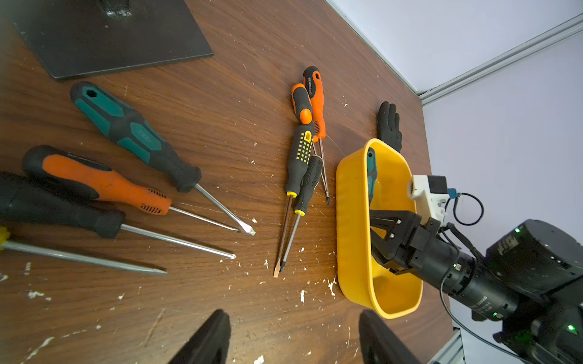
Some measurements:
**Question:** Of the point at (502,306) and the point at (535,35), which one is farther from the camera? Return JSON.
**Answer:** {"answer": "point at (535,35)"}

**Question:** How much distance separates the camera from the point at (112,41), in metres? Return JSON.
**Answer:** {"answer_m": 0.178}

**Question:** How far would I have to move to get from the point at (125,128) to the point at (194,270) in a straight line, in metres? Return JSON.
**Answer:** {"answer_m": 0.125}

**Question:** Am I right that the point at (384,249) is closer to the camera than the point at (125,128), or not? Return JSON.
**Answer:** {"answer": false}

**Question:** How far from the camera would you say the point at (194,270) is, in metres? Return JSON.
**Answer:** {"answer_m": 0.195}

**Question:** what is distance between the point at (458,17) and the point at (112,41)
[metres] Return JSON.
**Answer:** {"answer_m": 0.689}

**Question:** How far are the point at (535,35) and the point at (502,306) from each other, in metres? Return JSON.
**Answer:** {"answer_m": 0.719}

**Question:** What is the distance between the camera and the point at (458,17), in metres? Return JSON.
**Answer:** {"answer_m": 0.487}

